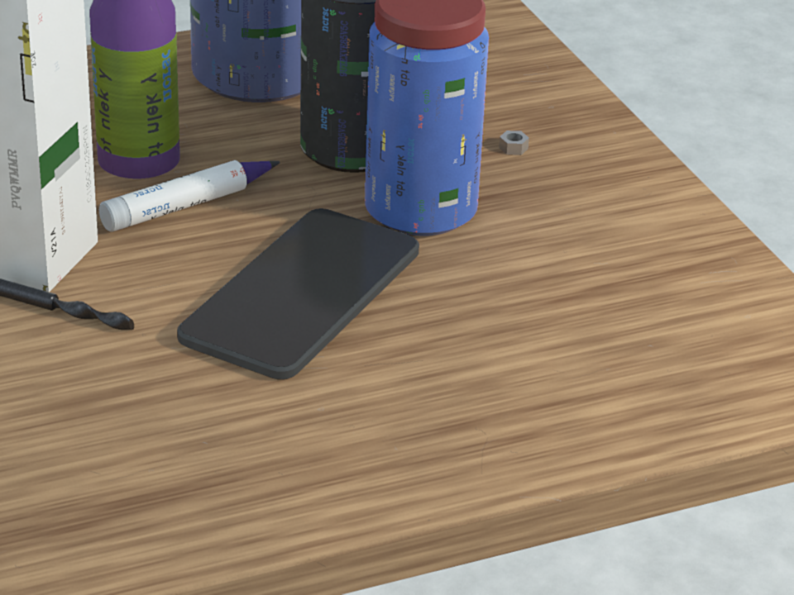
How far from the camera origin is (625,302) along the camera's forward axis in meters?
1.158

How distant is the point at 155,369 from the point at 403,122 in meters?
0.204

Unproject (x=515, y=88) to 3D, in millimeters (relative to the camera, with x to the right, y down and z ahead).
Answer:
(79, -139, 1363)

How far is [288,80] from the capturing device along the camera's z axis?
132.6 cm

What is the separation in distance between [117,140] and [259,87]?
0.124m

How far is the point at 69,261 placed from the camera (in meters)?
1.160

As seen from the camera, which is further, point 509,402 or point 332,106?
point 332,106

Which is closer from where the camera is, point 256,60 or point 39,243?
point 39,243

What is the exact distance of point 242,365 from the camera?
1.091 meters

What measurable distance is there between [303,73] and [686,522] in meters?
1.242

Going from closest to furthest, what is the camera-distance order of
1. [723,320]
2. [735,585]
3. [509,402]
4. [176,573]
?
[176,573] → [509,402] → [723,320] → [735,585]

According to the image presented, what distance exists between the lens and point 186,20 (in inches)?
132.77

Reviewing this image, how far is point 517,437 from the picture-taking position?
105.2cm

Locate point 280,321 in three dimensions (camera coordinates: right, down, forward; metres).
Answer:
(-0.063, 0.013, 1.117)

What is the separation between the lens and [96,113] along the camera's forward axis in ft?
4.079

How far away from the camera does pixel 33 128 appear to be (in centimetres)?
108.7

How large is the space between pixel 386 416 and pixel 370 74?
8.62 inches

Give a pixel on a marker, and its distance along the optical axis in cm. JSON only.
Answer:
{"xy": [180, 193], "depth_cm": 121.1}

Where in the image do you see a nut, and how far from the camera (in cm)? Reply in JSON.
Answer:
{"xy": [514, 142], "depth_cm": 128.7}
